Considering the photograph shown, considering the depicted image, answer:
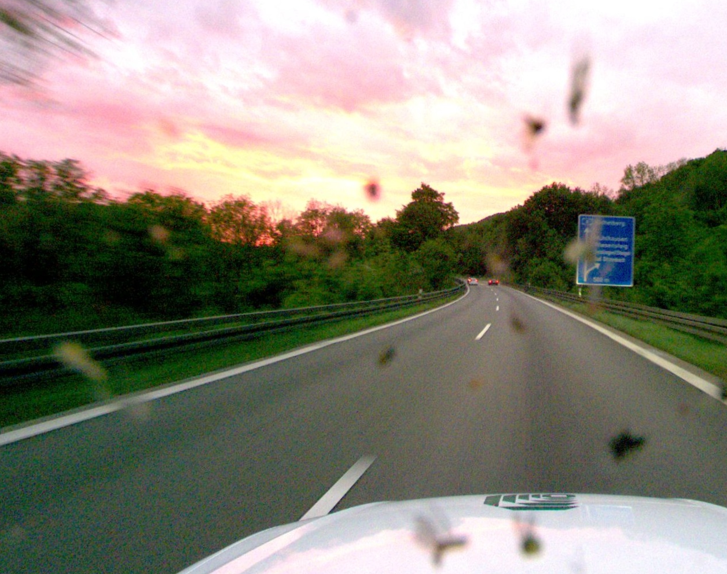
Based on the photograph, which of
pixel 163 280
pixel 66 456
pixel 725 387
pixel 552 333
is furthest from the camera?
pixel 163 280

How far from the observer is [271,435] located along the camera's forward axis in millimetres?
6258

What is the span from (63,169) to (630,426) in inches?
3869

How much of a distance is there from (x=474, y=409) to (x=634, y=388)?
2.57m

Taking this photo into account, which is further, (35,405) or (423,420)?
(35,405)

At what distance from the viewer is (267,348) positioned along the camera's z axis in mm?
14241

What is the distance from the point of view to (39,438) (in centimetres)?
701

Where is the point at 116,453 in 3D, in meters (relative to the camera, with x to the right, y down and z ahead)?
(-2.15, 1.53, 6.11)

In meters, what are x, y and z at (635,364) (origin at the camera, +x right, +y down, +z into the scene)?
(5.02, 1.45, 9.56)

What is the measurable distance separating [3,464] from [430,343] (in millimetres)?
10307

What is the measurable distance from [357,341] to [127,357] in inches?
294

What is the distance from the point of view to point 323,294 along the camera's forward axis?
37.4 metres

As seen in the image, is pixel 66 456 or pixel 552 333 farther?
pixel 552 333

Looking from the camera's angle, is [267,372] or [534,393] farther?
[267,372]

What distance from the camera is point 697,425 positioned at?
534cm

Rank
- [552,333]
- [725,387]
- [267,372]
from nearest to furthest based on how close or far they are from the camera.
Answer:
1. [725,387]
2. [267,372]
3. [552,333]

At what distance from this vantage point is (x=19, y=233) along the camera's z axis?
81.8 metres

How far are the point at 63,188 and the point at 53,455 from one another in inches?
3662

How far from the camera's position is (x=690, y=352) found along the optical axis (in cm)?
1001

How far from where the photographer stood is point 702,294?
25.7 m

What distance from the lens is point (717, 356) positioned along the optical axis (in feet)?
28.6

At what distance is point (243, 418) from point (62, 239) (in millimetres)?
87624

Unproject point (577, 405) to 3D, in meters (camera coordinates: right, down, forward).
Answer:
(2.66, 1.47, 6.59)
